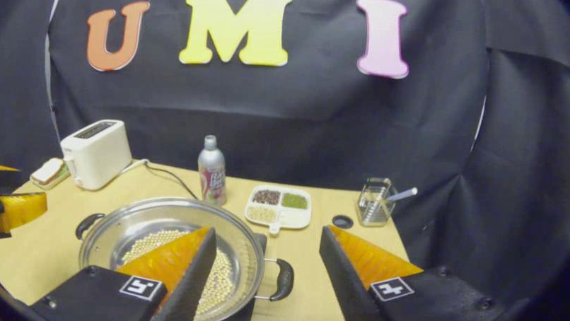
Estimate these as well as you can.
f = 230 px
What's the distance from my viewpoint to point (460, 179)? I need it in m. 0.673
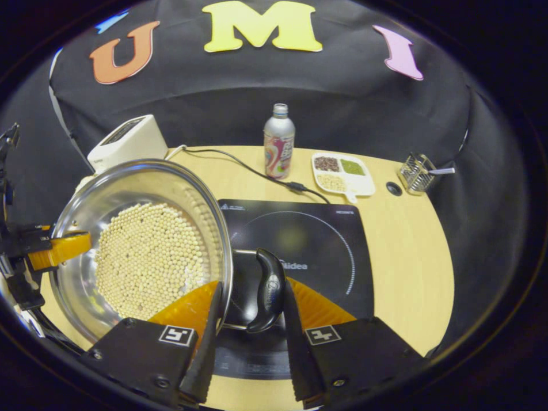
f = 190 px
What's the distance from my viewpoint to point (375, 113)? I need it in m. 0.497
